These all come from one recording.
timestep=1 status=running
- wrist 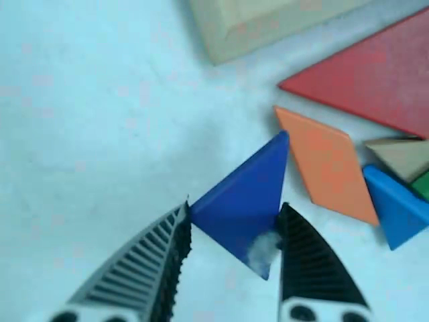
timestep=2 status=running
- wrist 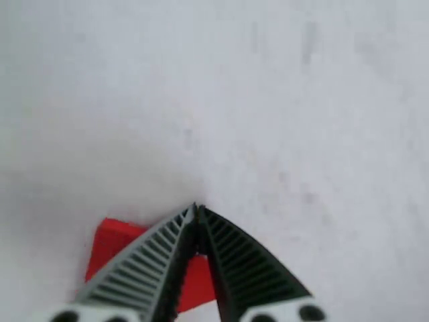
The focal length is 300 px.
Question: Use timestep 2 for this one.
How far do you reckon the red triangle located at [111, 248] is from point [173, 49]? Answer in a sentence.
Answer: The red triangle located at [111, 248] and point [173, 49] sit about 8.4 cm from each other.

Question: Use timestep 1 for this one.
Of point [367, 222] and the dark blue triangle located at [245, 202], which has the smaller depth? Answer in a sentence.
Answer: From the camera's viewpoint, the closer of point [367, 222] and the dark blue triangle located at [245, 202] is the dark blue triangle located at [245, 202].

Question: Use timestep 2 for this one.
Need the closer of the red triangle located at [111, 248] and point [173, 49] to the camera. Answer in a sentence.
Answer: For the red triangle located at [111, 248] versus point [173, 49], closer to the camera is point [173, 49].

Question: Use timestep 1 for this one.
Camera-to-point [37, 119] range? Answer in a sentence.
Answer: The camera sees point [37, 119] at a depth of 14.3 cm.

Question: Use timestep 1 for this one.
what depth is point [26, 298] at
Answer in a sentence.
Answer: The distance from the camera to point [26, 298] is 18.1 cm.

